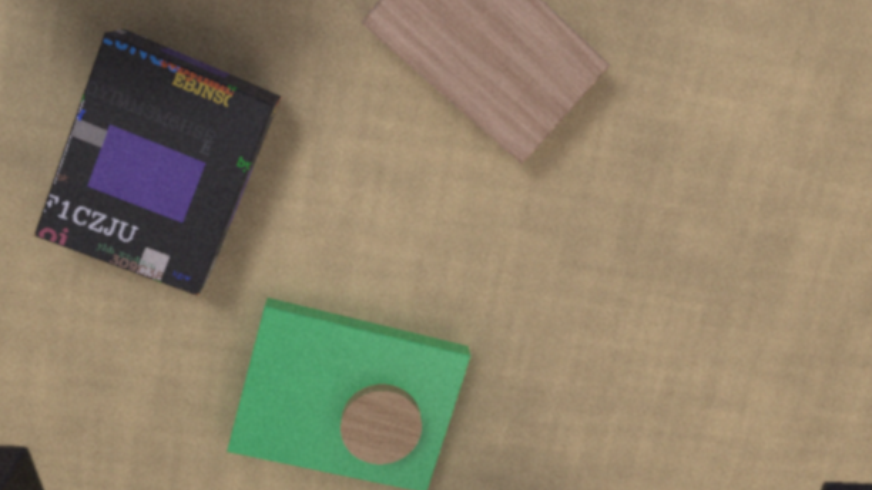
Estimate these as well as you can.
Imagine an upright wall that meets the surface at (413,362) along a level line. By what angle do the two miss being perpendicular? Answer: approximately 0 degrees
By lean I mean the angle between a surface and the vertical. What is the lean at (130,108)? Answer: approximately 90 degrees
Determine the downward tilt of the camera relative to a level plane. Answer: approximately 74 degrees
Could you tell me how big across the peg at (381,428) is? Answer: approximately 1 inch
